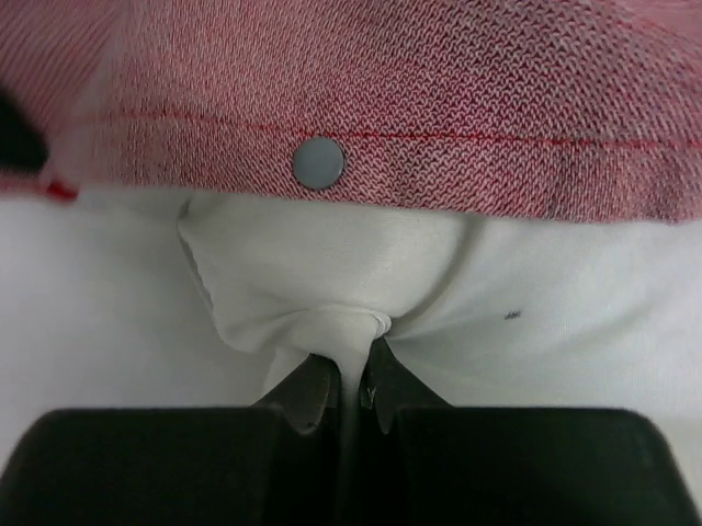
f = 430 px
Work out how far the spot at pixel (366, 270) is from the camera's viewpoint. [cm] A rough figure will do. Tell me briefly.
The z-distance from the camera to the spot at pixel (366, 270) is 12 cm.

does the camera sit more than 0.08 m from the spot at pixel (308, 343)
Yes

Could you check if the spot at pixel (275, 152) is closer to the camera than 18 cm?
Yes

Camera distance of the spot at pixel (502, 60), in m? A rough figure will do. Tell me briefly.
The range from the camera to the spot at pixel (502, 60) is 0.10 m.

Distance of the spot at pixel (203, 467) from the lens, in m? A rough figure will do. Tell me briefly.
Measured from the camera, the spot at pixel (203, 467) is 0.03 m away.

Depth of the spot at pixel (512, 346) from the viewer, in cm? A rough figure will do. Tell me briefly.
From where the picture was taken, the spot at pixel (512, 346) is about 16 cm away.

